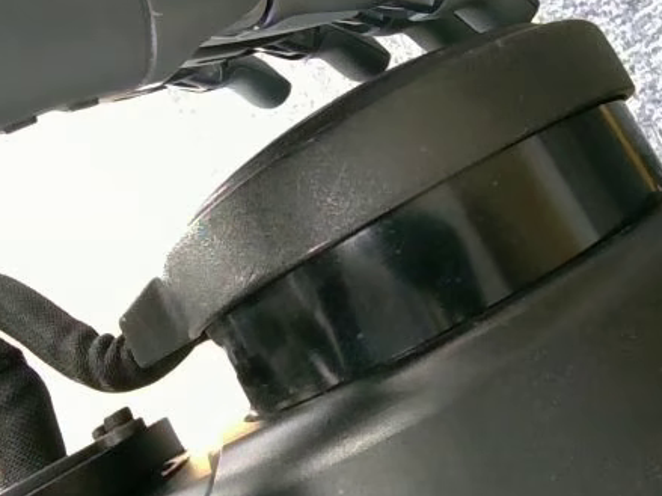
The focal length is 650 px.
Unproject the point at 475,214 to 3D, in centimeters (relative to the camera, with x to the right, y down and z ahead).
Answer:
(2.4, -0.6, 10.7)

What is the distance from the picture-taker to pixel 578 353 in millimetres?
97

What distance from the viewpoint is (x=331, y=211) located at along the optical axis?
111mm

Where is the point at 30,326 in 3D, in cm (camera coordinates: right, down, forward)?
(-7.9, 2.1, 17.5)

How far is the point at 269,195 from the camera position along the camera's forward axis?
116 mm

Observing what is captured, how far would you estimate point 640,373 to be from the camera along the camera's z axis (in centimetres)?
9.6

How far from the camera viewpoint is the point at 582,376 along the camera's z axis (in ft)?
0.32

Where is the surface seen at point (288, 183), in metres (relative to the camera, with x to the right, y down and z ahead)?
(-0.007, -0.011, 0.114)

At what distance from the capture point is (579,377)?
0.10 m

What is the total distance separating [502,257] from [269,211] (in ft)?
0.14

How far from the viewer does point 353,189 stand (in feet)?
0.36

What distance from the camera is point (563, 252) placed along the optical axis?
108 millimetres

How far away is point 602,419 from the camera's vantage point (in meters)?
0.10
